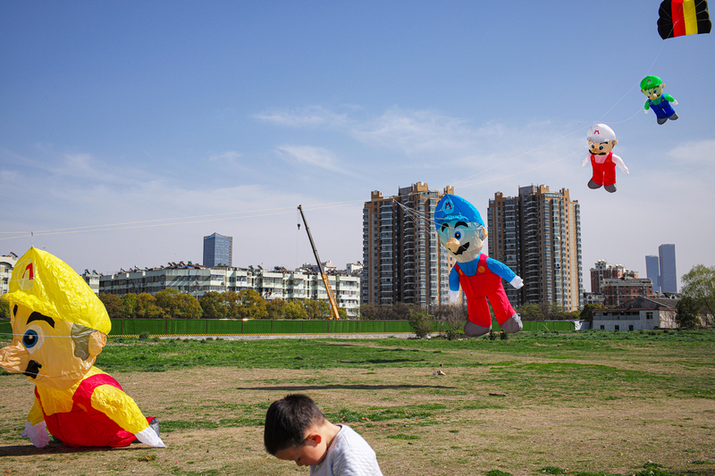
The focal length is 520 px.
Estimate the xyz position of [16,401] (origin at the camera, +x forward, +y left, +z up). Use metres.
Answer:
(15.70, 10.31, -4.95)

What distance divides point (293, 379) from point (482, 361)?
12.9 metres

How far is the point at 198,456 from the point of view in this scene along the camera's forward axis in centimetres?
884

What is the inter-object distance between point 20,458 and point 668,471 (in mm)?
10354

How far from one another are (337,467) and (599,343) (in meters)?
50.7

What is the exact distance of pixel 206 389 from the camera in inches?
703

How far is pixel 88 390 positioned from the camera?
30.4 ft

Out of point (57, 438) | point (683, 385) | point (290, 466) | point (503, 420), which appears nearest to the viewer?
point (290, 466)

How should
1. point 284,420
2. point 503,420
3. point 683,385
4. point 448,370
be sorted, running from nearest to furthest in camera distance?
point 284,420 → point 503,420 → point 683,385 → point 448,370

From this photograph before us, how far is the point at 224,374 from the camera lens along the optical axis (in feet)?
75.0

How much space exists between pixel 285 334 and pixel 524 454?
57939 millimetres

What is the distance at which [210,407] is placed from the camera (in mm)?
14148

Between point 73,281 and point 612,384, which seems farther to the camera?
point 612,384

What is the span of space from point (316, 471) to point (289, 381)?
17884mm

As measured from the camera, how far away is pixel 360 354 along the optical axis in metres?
36.6

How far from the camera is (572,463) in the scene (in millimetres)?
8164

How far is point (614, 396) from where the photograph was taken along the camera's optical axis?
16.0 metres

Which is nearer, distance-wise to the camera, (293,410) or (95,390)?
(293,410)

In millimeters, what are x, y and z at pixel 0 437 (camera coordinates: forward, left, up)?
(10555, 7258, -4051)

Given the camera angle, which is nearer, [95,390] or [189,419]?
[95,390]

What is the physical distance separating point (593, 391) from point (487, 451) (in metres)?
9.94

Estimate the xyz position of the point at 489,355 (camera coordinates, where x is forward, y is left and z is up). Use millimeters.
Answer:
(33625, -8537, -7640)

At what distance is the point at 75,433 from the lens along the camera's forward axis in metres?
9.40
